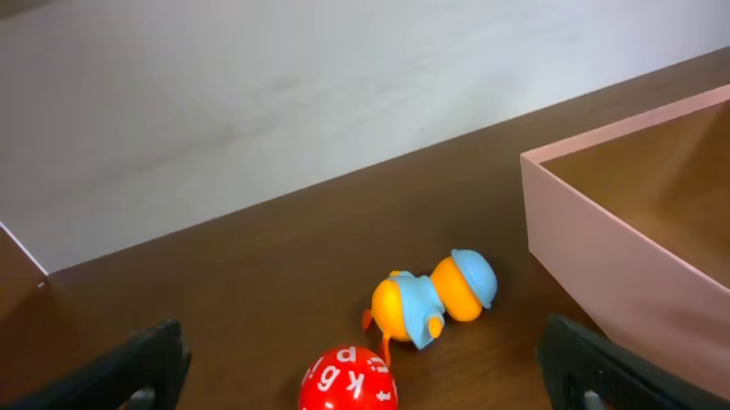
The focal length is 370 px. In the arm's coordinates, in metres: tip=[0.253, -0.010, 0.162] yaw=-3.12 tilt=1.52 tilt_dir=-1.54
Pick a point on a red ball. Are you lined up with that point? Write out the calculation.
Red ball: pixel (348, 383)
Going straight down, the gripper lands: below the picture
Gap right in the picture ≈ -0.043 m
Gap up in the picture ≈ 0.069 m
Picture right, in the arm's axes = (cos(yaw), sin(yaw)) = (cos(-3.12), sin(-3.12)) = (-1.000, -0.022)
Picture up, in the arm's axes = (-sin(yaw), cos(yaw)) = (0.022, -1.000)
Move = gap right × picture right + gap up × picture up = -0.043 × (-1.000, -0.022) + 0.069 × (0.022, -1.000) = (0.045, -0.068) m
Goal = tip + move = (0.253, -0.010) + (0.045, -0.068) = (0.298, -0.078) m
Length of the move = √(0.045² + (-0.068)²) = 0.082 m
Lined up (within 0.02 m)? 0.082 ≥ 0.02, so no
